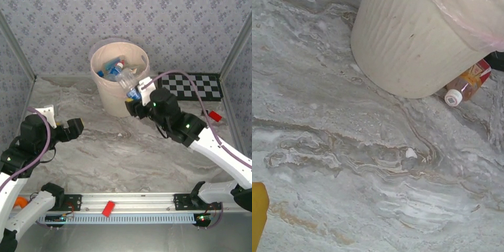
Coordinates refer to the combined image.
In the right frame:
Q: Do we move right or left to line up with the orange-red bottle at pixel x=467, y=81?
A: right
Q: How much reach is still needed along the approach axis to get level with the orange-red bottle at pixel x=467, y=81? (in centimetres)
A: 39.9
